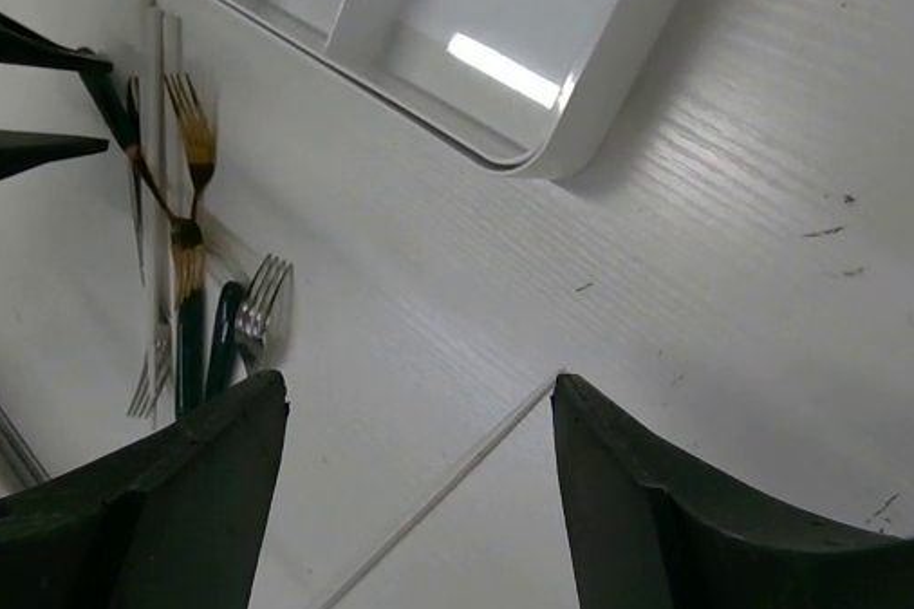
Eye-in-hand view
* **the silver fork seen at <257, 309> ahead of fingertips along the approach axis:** 0.14 m.
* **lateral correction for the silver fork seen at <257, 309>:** Left.
